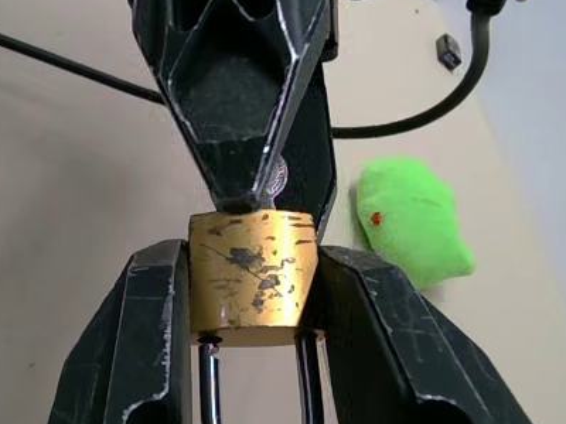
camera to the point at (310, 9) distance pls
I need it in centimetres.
8.4
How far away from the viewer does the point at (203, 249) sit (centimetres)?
9.7
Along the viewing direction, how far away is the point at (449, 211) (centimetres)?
39.0
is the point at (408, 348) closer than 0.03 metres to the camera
no
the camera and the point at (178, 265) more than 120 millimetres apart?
no
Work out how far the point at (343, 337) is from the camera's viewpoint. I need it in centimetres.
9.0
